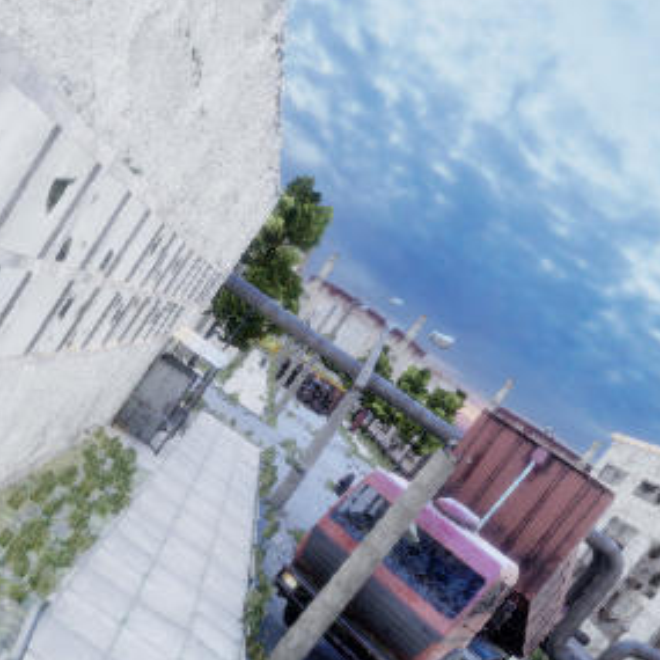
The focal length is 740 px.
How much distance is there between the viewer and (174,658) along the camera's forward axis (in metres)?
10.1

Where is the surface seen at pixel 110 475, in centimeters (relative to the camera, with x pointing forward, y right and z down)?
(1488, -467, 311)

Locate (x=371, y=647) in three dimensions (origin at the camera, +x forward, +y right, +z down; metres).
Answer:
(11.91, 0.66, 5.30)

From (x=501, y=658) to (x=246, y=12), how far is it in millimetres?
15434

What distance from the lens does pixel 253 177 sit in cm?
1587

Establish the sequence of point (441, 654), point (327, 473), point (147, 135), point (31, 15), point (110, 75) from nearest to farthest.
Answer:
1. point (31, 15)
2. point (110, 75)
3. point (147, 135)
4. point (441, 654)
5. point (327, 473)

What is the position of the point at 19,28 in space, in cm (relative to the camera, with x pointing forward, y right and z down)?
(415, -174, -164)

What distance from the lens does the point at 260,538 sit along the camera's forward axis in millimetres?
18937

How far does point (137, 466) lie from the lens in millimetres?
17529

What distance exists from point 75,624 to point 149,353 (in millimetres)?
9440

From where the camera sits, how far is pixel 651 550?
3787 centimetres

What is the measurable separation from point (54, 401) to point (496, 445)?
9408 millimetres

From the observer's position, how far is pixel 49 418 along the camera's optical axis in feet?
37.3

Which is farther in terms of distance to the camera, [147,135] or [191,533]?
[191,533]

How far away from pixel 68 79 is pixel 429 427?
21.5 m

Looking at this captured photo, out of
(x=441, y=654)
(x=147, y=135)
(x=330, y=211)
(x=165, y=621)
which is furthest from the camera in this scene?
(x=330, y=211)

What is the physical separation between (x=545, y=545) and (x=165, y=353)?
1155 centimetres

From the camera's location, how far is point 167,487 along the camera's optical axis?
1760 centimetres

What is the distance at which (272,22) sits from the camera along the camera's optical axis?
942cm

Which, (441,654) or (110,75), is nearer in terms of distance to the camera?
(110,75)

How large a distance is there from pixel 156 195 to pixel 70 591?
5608 millimetres

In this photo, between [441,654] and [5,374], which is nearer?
[5,374]

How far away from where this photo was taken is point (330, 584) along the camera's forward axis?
11.8 meters
